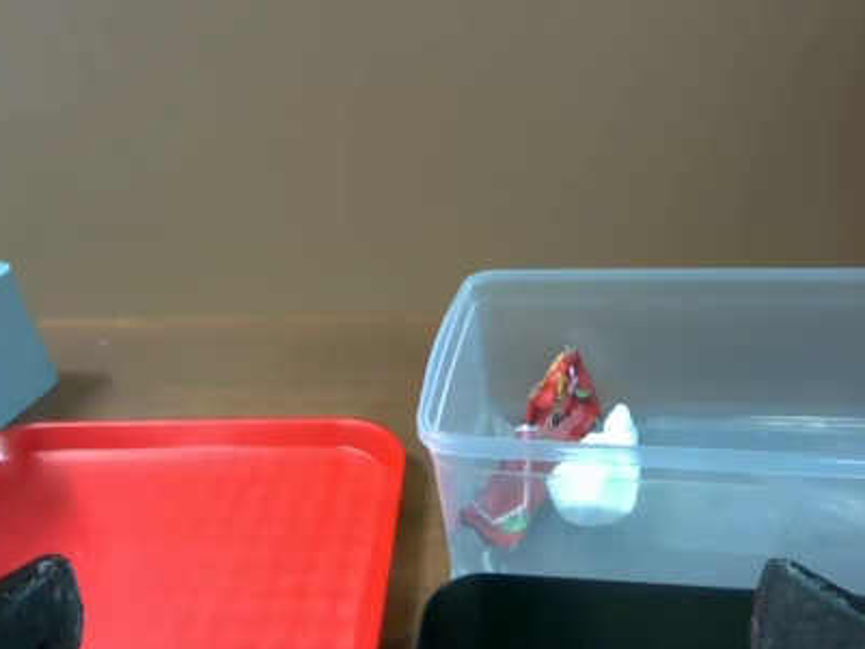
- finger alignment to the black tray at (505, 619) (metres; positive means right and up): [+0.04, -0.16]
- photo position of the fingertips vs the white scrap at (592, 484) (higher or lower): lower
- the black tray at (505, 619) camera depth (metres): 0.29
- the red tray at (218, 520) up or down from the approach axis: down
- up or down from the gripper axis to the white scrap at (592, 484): down
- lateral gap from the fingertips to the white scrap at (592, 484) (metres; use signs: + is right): +0.06
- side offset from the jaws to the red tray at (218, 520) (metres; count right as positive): -0.11
